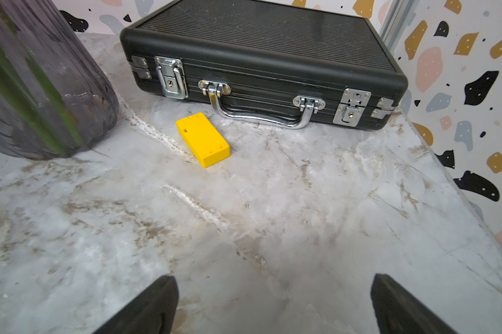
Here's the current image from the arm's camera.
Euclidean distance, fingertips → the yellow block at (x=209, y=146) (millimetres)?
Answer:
141 millimetres from the fingertips.
